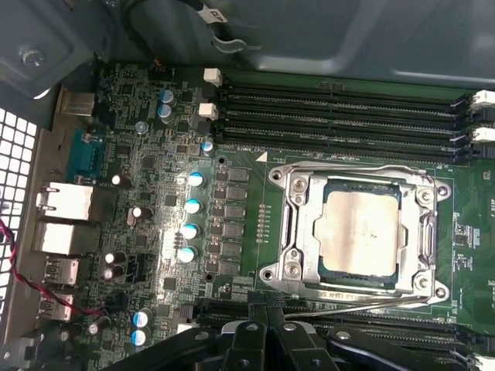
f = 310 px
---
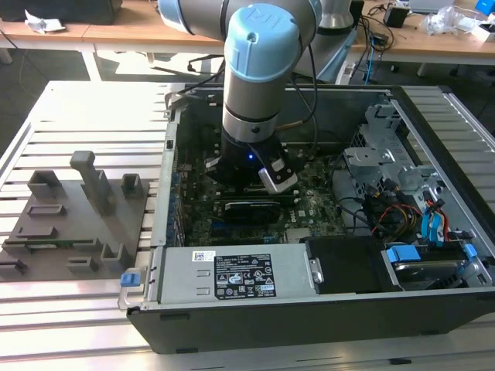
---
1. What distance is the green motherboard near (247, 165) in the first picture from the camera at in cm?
17.9
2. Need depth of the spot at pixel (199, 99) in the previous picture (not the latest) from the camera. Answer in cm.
18.4
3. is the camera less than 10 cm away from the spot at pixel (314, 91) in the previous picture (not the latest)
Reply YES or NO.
NO.
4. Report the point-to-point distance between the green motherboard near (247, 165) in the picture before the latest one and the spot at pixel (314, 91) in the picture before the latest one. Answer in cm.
5.9
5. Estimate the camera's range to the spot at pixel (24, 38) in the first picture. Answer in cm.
11.0
